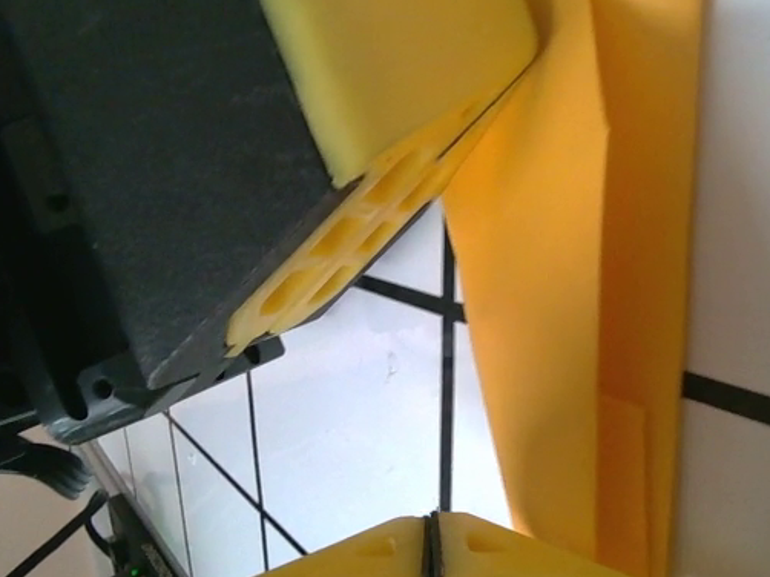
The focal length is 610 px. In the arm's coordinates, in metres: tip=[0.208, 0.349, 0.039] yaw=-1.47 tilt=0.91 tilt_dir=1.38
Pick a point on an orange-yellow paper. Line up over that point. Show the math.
Orange-yellow paper: at (568, 201)
Going straight down, the gripper lands at: (533, 497)
Error right in the image ≈ 0.005 m
Error up in the image ≈ 0.051 m
Image right, in the arm's axes = (cos(yaw), sin(yaw)) = (cos(-1.47), sin(-1.47)) = (0.101, -0.995)
Image up, in the arm's axes = (-sin(yaw), cos(yaw)) = (0.995, 0.101)
Move = error right × image right + error up × image up = 0.005 × (0.101, -0.995) + 0.051 × (0.995, 0.101) = (0.051, 0.000) m
Target = tip + move = (0.208, 0.349) + (0.051, 0.000) = (0.259, 0.349) m
Distance to move = √(0.051² + 0.000²) = 0.051 m
Lined up to begin with (within 0.02 m)? 0.051 ≥ 0.02, so no
